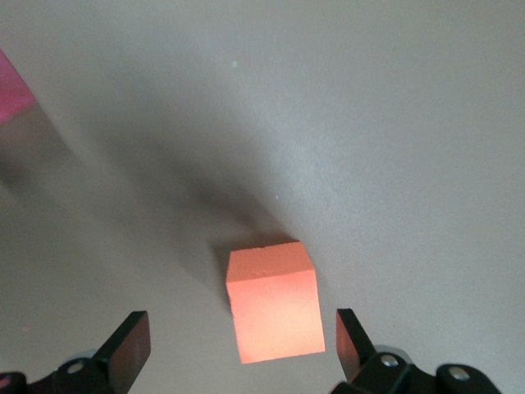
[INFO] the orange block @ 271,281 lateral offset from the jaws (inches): right 0.6
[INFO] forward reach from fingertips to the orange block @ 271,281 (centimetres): 3.7
